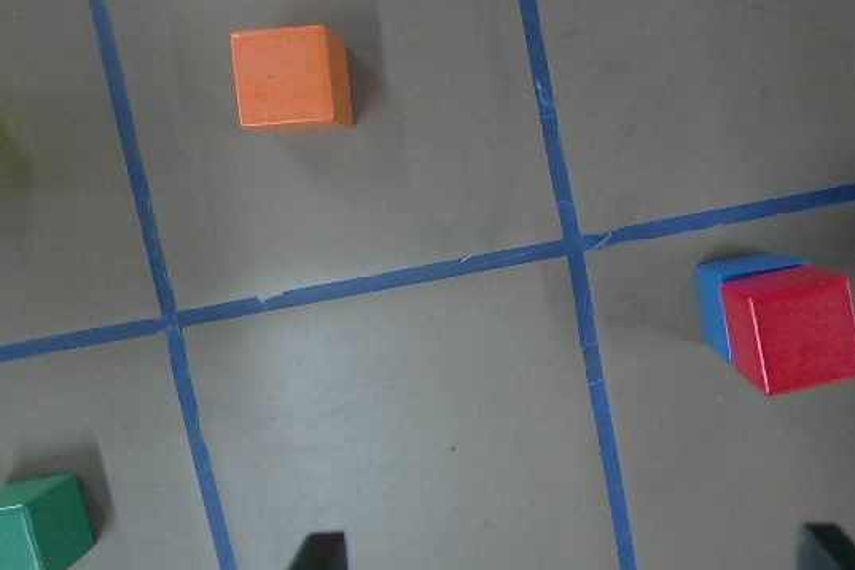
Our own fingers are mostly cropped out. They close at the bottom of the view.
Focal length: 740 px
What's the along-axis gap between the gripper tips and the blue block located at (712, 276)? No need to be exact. about 25 centimeters
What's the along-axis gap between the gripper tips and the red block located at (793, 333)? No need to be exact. about 19 centimeters
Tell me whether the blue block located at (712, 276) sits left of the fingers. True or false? false
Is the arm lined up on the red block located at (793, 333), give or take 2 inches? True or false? false
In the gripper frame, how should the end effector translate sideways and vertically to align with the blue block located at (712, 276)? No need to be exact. 10 centimeters to the right, then 3 centimeters up
